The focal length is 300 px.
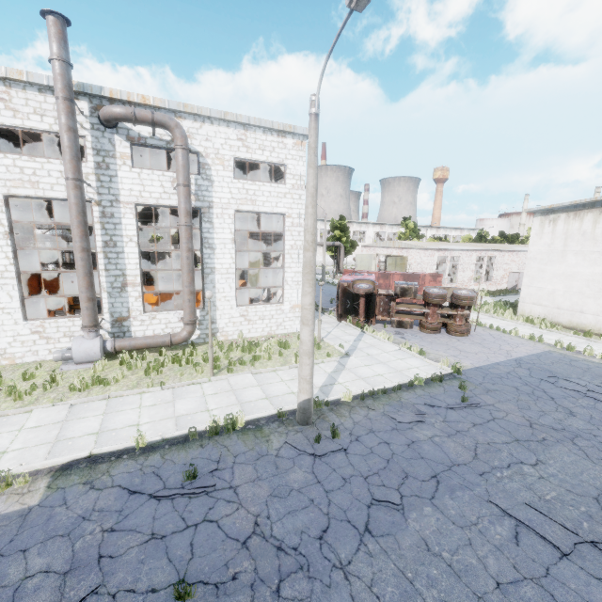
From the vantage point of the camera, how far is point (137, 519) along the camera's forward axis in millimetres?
5914

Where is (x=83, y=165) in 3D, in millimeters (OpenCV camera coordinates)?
(-9088, -5673, 12562)

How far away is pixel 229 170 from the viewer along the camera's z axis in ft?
49.3

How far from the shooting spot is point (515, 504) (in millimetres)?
6445

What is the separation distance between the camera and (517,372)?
13352 millimetres

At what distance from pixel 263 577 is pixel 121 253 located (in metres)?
13.4

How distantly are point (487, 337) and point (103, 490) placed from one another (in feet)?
64.5

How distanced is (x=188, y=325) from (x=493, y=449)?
1263 centimetres

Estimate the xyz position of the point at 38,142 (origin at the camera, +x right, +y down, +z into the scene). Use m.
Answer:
(-15.33, -9.24, 17.55)

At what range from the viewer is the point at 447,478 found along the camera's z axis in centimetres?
717

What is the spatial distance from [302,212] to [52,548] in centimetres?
1572

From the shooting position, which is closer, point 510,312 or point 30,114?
point 30,114

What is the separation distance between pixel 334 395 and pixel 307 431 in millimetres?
2391

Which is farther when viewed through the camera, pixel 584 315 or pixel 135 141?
pixel 584 315

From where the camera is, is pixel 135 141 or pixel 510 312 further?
pixel 510 312

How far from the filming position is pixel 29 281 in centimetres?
2323

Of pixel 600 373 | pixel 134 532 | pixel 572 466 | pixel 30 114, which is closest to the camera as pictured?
pixel 134 532

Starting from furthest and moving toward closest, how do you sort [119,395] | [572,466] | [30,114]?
[30,114], [119,395], [572,466]

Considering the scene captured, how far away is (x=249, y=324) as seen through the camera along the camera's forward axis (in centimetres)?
1700

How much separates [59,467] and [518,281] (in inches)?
1852

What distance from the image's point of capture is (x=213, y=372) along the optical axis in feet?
41.2

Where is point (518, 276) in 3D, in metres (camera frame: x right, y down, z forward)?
(28.24, -3.23, 39.03)

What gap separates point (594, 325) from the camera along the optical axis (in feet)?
63.1
